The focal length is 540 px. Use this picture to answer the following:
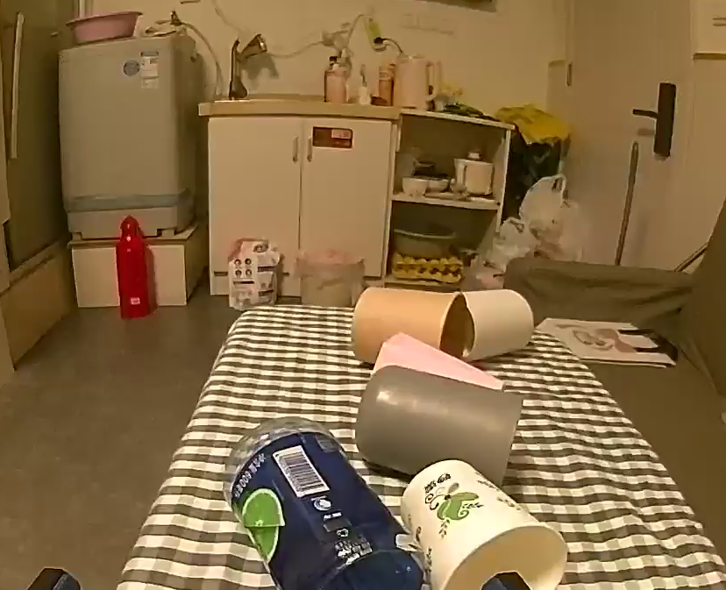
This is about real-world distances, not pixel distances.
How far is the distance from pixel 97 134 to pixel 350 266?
3.518 ft

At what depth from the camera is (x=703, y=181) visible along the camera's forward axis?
1.40 metres

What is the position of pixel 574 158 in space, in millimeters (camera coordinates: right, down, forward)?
(939, -644, 2230)

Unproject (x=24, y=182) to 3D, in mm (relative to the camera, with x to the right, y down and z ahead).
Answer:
(-1132, -459, 1596)

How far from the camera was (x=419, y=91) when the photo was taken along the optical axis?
216.9 cm

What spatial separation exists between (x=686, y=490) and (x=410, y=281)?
1.62 metres

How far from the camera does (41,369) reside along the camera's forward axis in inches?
58.37

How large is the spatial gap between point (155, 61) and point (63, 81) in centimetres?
36.4

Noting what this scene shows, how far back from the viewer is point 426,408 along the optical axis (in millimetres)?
332

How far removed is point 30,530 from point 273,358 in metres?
0.75

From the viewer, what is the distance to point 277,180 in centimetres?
207.3

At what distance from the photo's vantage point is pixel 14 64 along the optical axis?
140.2 cm

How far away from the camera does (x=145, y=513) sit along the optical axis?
949 mm

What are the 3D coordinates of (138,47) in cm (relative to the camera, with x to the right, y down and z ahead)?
(-76.1, -96.2, 173.1)

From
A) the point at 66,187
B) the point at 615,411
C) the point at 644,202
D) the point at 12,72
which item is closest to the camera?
the point at 615,411

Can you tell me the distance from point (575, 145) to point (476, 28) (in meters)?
0.70

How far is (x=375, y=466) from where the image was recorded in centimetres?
36.0

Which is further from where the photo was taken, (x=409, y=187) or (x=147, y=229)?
(x=409, y=187)

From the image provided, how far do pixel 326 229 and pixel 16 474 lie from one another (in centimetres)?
147.6

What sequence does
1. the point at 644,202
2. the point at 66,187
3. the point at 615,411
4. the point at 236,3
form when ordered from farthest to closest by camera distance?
the point at 236,3 → the point at 66,187 → the point at 644,202 → the point at 615,411

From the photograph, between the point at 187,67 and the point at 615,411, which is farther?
the point at 187,67

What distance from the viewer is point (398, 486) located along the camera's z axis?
1.123 ft

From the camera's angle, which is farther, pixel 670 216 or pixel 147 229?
pixel 147 229
